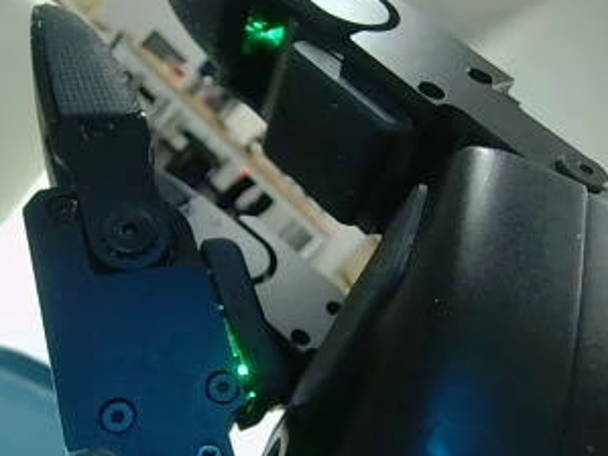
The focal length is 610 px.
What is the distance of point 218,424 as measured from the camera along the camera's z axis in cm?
7.2

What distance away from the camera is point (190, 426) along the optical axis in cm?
7.1

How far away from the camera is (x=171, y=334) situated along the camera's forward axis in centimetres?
7.6

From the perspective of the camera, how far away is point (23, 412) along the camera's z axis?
0.255 m

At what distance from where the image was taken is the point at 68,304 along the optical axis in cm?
7.5

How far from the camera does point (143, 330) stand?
0.075m

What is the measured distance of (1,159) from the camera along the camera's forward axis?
0.220m

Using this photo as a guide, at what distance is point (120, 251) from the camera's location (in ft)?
0.256

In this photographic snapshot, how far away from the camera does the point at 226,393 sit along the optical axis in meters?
0.073

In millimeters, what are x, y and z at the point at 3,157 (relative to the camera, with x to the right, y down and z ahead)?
(-110, -25, 220)
